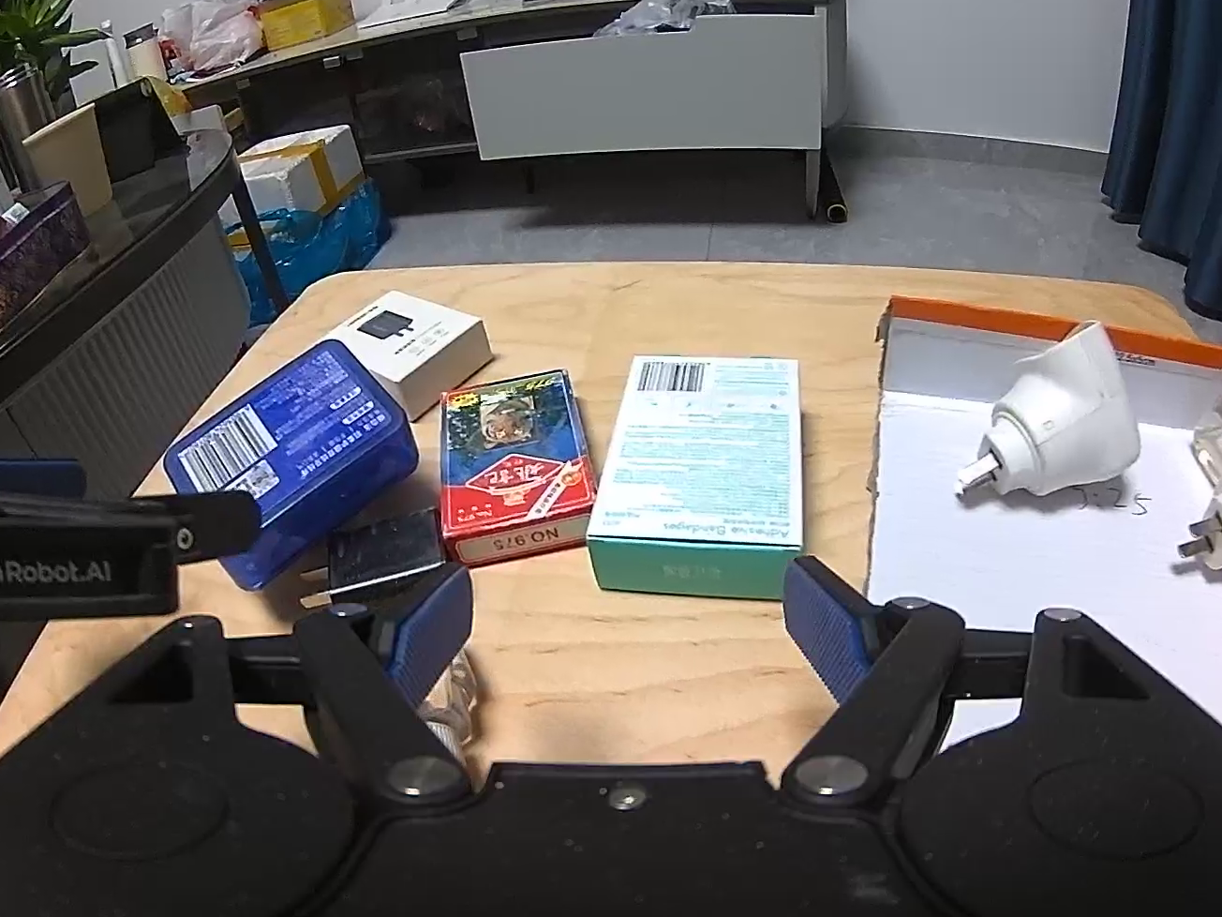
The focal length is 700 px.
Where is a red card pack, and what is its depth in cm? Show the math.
Pixel: (515, 465)
Endpoints: (442, 481), (587, 454)
Apparent span = sqrt((587 - 442)**2 + (481 - 454)**2) = 147 px
Real span ~ 5.7 cm
Distance = focal length * real span / apparent span = 700 * 5.7 / 147 = 27.1 cm
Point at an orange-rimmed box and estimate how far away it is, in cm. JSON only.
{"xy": [984, 570], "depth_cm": 22.1}
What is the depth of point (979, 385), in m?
0.279
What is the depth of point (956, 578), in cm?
22.0
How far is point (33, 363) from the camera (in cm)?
35.8
